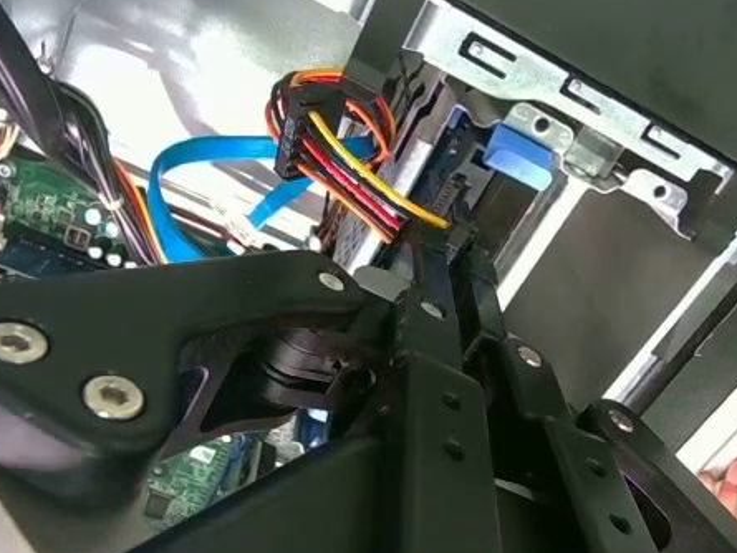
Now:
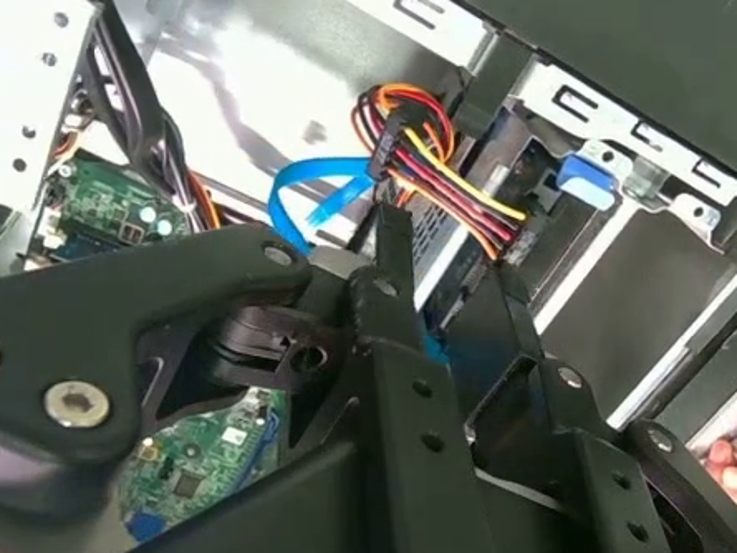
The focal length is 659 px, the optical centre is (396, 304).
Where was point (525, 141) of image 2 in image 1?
[449, 112]
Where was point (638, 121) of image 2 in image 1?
[568, 76]
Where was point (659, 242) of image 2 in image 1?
[638, 235]
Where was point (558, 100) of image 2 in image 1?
[467, 51]
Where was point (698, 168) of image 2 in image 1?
[648, 134]
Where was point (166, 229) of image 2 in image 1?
[113, 231]
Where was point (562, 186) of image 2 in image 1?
[491, 163]
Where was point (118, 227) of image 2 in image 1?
[63, 231]
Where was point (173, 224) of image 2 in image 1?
[120, 226]
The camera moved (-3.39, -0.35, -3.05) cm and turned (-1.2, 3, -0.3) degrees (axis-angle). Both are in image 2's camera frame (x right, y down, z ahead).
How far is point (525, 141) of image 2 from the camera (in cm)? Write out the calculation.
Match in image 1: (449, 112)
Lens distortion: small
Without the rotation = (449, 112) rotated by (1.2, -3, 0.3) degrees = (416, 98)
Disparity in x = 416 - 525 = -109 px
Pixels from centre = 416 - 396 = 20 px
Depth = (focal length * move right - pixels from centre * move ahead) / disparity = (659 * (-3.39) - 20 * (-3.05)) / (-109) = (-2234.01 - (-61)) / (-109) = -2173.01 / (-109) = 19.9 cm
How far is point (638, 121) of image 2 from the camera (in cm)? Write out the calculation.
Match in image 1: (568, 76)
Lens distortion: small
Without the rotation = (568, 76) rotated by (1.2, -3, 0.3) degrees = (534, 64)
Disparity in x = 534 - 638 = -104 px
Pixels from centre = 534 - 396 = 138 px
Depth = (focal length * move right - pixels from centre * move ahead) / disparity = (659 * (-3.39) - 138 * (-3.05)) / (-104) = (-2234.01 - (-420.9)) / (-104) = -1813.11 / (-104) = 17.4 cm
